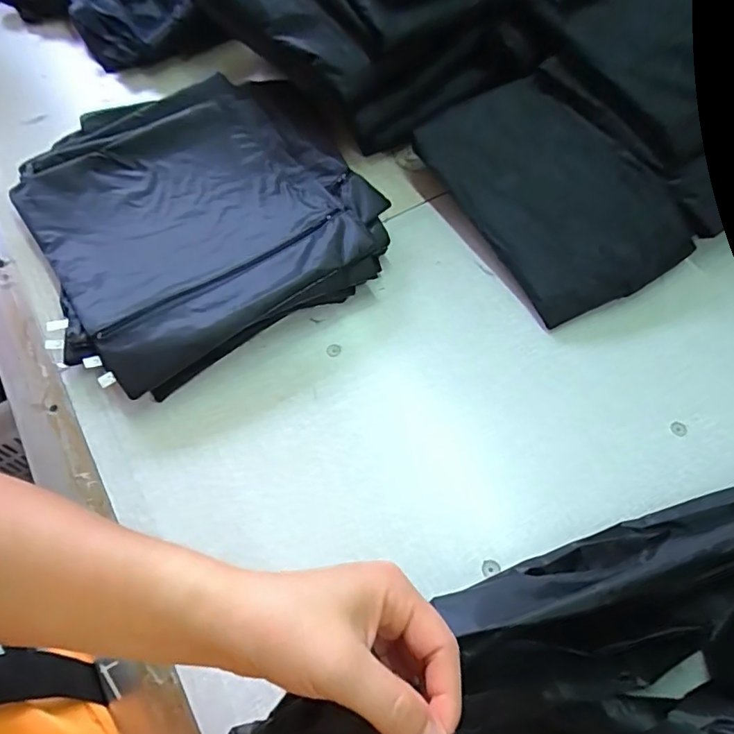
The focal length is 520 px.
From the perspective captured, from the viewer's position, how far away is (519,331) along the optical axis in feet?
1.72

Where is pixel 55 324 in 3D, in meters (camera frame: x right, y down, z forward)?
(-0.296, -0.041, 0.494)

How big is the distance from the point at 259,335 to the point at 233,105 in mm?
346

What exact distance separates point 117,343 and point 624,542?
448mm

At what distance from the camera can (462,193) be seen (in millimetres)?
581

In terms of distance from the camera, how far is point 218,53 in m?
0.74

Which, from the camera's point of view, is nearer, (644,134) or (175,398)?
(175,398)

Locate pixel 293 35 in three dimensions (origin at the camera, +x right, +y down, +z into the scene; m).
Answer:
(-0.091, -0.406, 0.635)

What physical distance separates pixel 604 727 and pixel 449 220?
1.565ft

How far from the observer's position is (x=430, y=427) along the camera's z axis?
0.47 meters

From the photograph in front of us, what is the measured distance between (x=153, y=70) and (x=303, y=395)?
1.819 ft

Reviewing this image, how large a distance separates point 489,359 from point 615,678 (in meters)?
0.28

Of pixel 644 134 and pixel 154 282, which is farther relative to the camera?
pixel 644 134

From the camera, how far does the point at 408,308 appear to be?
0.55 m

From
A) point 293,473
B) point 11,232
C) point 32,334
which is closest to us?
point 293,473

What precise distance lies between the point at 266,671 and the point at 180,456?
273 millimetres

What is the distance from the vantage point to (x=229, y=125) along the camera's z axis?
653mm

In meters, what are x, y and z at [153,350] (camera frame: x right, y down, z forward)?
(-0.192, -0.015, 0.468)

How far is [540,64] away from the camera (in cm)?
63.1

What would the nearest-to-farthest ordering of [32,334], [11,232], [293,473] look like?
[293,473], [32,334], [11,232]

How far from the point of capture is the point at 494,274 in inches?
22.07

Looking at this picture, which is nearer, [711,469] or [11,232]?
[711,469]

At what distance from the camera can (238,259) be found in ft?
1.75
